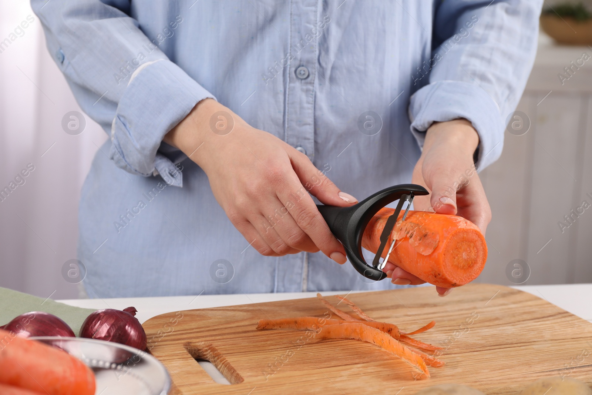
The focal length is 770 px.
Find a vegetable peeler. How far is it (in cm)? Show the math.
Position in the image: (360, 219)
Edges: (345, 252), (407, 183)
Size in pixels = sqrt((407 - 345)^2 + (252 - 183)^2) = 93 px
Physical size: about 7.1 cm
Distance from the camera = focal length * physical size / size in pixels = 770 * 7.1 / 93 = 58.8 cm
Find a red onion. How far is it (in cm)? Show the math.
Position in the image: (115, 327)
Edges: (82, 322), (145, 332)
Size in pixels = sqrt((145 - 82)^2 + (332 - 322)^2) = 64 px
Physical size: about 4.8 cm
Distance from the camera = focal length * physical size / size in pixels = 770 * 4.8 / 64 = 57.8 cm
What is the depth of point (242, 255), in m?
0.764
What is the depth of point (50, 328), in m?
0.562
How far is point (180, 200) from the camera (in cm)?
75.0
